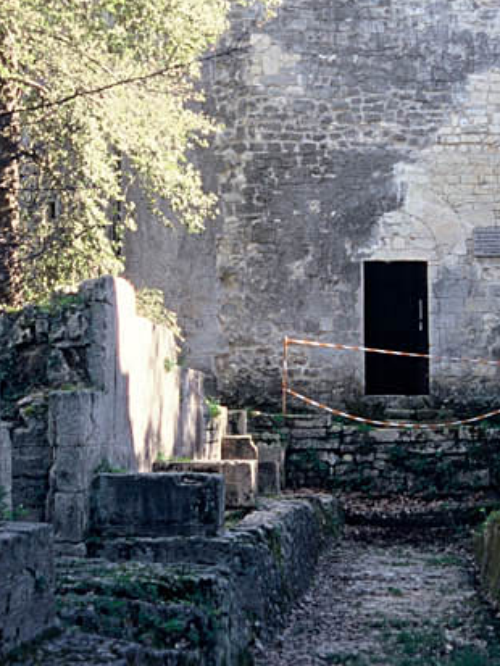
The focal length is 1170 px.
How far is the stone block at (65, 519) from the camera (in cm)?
720.3
